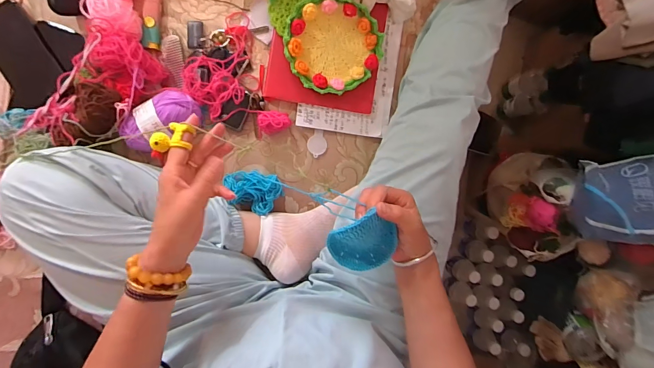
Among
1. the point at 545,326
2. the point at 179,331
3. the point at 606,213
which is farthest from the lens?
the point at 545,326

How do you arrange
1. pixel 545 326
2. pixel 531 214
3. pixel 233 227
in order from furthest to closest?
pixel 545 326 → pixel 531 214 → pixel 233 227

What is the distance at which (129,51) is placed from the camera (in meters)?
0.481

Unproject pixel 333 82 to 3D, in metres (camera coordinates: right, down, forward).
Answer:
(0.011, -0.159, 0.537)

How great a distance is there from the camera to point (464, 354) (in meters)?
0.426

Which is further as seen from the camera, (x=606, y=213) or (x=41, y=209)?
(x=606, y=213)

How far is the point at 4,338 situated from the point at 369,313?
0.564 m

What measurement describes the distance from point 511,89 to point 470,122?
0.715m

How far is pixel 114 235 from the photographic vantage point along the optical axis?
432mm

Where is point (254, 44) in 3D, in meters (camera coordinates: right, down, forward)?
(-0.118, -0.227, 0.555)

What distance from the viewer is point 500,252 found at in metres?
1.016

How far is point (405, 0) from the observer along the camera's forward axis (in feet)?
1.761

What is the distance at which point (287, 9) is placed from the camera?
1.748ft

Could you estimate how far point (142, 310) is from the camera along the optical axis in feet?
1.157

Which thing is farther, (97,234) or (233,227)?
(233,227)

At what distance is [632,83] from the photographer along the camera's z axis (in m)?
0.674

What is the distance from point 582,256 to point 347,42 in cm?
75.9

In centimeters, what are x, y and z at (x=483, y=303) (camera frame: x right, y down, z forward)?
(45.8, 34.9, 100.1)

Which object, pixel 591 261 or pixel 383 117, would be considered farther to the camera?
pixel 591 261

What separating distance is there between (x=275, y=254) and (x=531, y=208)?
1.913ft

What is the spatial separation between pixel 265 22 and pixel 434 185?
0.370m

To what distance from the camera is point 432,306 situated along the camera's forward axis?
42.9 cm

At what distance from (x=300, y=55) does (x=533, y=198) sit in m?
0.588
